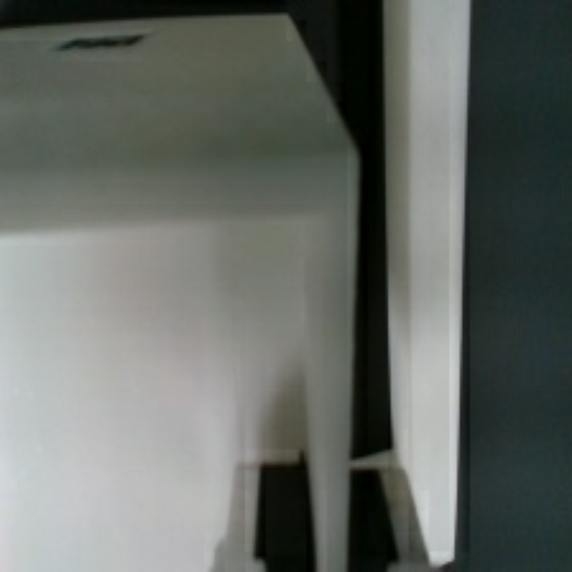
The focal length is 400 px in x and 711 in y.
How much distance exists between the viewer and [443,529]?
187mm

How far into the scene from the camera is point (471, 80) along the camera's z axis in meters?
0.167

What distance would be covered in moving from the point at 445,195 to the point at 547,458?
119 millimetres

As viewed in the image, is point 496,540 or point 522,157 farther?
point 496,540

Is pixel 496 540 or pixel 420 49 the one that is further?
pixel 496 540

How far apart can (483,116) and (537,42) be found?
0.026 metres

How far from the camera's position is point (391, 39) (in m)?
0.156

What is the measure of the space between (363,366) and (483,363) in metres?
0.063

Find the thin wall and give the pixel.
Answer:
(180, 256)

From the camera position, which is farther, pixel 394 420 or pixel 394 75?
pixel 394 420

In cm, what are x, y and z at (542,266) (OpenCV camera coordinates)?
(11.8, -0.4, 18.9)

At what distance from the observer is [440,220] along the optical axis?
0.159 m

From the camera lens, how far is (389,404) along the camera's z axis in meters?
0.197

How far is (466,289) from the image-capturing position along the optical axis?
18.9 centimetres

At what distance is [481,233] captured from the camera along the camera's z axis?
0.183 metres

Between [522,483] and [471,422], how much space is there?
1.58 inches

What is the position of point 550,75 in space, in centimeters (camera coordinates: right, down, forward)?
(10.9, -4.9, 16.9)

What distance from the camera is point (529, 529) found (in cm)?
22.4
